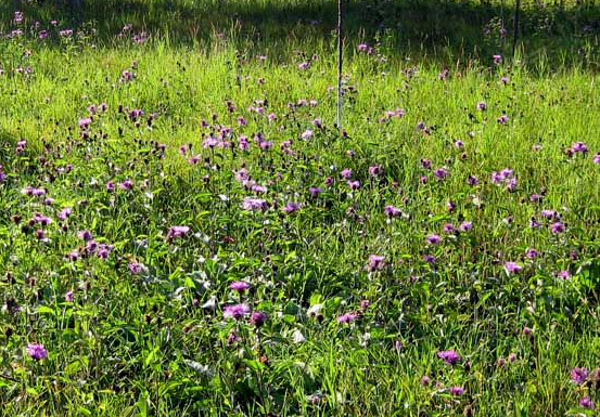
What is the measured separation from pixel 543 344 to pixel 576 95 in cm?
413

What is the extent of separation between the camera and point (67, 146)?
5424 millimetres

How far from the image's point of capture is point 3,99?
21.9ft

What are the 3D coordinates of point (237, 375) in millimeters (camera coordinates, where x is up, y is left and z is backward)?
(-599, 226, -3064)

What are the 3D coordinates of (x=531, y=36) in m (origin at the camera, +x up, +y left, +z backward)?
(1.85, -2.49, -9.64)

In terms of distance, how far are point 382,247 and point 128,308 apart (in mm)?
1278

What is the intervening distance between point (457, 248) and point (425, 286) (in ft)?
1.85

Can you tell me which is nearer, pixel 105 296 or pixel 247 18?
pixel 105 296

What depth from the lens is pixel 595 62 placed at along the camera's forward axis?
8.31m

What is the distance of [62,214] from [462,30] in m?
7.06

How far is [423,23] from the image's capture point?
35.0ft

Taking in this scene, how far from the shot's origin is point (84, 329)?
10.6ft

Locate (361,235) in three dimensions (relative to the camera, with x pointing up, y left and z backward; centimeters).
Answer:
(-14, -30, -424)

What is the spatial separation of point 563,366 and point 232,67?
5006mm

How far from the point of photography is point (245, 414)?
9.47ft

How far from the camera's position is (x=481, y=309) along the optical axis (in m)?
3.72

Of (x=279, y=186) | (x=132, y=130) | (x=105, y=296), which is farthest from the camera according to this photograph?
(x=132, y=130)

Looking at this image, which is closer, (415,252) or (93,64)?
(415,252)

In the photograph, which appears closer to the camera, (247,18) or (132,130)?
(132,130)

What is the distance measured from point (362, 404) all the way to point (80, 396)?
97 cm

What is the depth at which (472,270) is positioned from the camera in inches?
156

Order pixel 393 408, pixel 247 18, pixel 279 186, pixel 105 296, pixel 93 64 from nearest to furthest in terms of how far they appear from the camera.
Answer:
pixel 393 408 < pixel 105 296 < pixel 279 186 < pixel 93 64 < pixel 247 18

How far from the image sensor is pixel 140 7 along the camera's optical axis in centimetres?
1174
